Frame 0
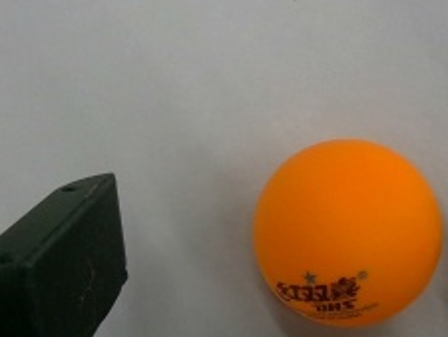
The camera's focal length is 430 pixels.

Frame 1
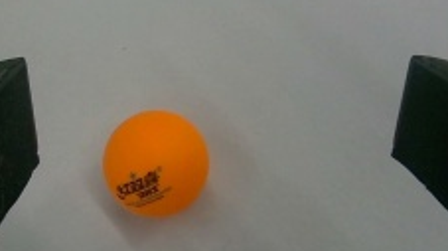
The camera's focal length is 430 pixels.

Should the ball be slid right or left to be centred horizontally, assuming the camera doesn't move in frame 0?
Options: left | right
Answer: left
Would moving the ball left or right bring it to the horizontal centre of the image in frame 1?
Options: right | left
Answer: right
